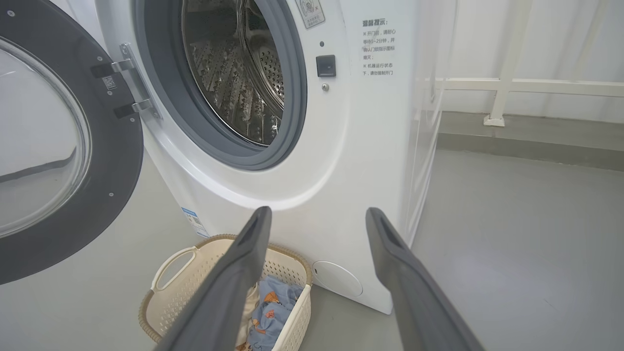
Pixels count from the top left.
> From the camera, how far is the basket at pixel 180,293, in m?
About 0.502 m.
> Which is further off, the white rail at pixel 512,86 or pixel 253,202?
The white rail at pixel 512,86.
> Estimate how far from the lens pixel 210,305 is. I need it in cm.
About 6.3 cm from the camera.
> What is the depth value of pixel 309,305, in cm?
Approximately 42.8 cm.
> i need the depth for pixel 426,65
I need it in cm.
Looks like 25.5 cm.
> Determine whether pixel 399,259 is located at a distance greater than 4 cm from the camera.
yep
